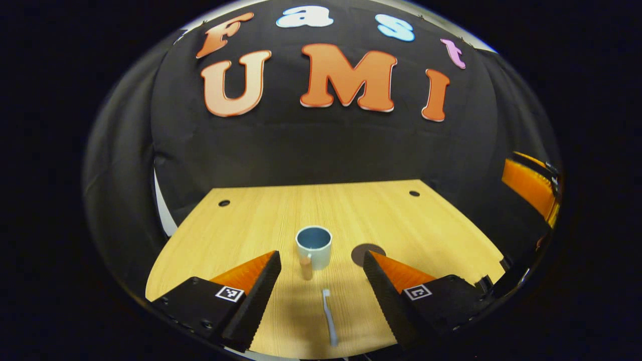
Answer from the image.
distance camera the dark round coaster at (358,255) around 39.8 cm
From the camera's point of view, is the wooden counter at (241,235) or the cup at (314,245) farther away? the wooden counter
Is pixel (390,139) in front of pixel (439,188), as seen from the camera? yes
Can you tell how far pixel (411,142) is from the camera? around 68.1 cm
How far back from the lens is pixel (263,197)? around 68.0 cm
